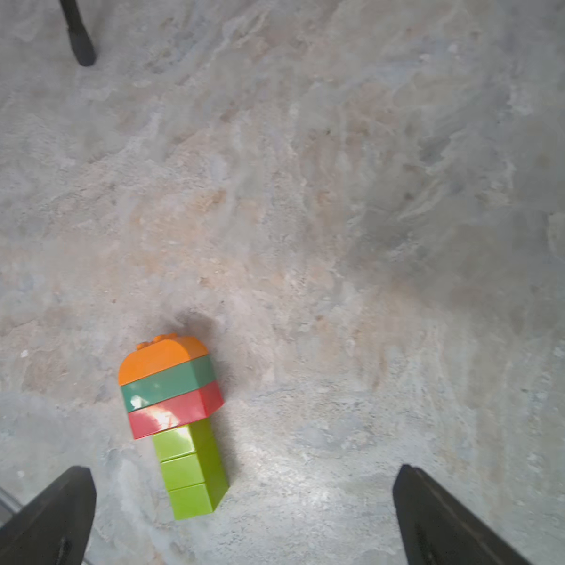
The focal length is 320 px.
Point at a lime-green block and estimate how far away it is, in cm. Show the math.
Location: (175, 442)
Endpoints: (154, 449), (212, 431)
Apparent size = √((212 - 154)² + (449 - 431)²) = 61 px
Real size ≈ 4.3 cm
Distance = focal length × real size / apparent size = 320 × 4.3 / 61 = 22.6 cm
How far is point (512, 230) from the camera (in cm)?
19.2
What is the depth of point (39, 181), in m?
0.319
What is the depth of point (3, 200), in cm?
33.5
